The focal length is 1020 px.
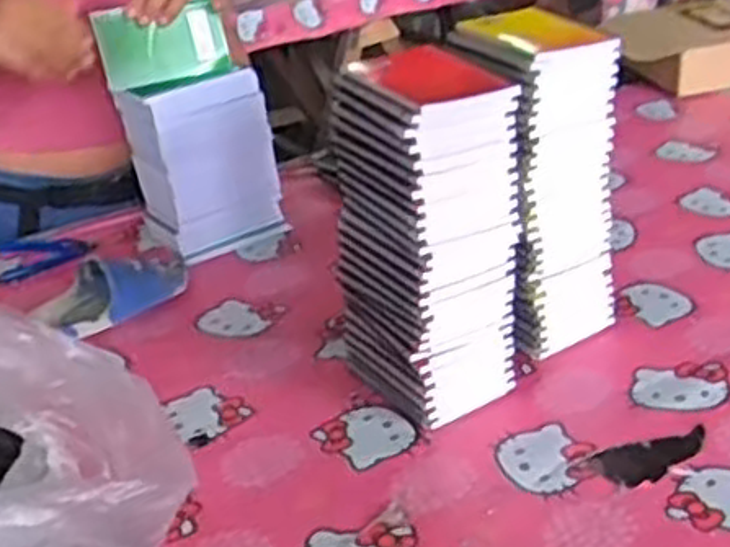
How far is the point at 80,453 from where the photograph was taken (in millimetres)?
769

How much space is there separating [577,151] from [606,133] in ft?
0.098

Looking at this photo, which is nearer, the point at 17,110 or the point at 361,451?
the point at 361,451

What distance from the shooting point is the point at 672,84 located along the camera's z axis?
5.206ft

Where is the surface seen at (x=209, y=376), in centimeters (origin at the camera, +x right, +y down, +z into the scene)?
(-14.4, 9.7, 98.2)

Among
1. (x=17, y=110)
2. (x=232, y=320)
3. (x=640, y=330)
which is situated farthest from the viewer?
(x=17, y=110)

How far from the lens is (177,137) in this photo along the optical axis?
114.4cm

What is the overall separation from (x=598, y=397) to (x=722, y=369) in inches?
4.83

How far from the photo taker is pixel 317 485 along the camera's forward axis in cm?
81.6

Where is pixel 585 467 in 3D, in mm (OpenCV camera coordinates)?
(172, 152, 786)

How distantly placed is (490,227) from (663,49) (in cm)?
94.4

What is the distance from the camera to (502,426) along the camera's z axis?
2.803ft

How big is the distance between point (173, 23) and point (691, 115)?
0.767 meters

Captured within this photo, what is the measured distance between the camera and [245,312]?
1080 millimetres

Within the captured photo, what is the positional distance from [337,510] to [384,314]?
163mm

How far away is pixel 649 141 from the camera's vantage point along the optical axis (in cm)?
142.3

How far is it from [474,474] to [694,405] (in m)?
0.208

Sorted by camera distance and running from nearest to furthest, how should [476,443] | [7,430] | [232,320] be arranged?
1. [7,430]
2. [476,443]
3. [232,320]

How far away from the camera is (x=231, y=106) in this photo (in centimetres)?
117.1

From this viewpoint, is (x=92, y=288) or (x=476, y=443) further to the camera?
(x=92, y=288)

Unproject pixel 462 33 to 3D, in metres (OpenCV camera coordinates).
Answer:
(0.088, -0.214, 0.906)

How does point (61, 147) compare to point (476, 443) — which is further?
point (61, 147)

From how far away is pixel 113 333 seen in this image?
106.3 cm
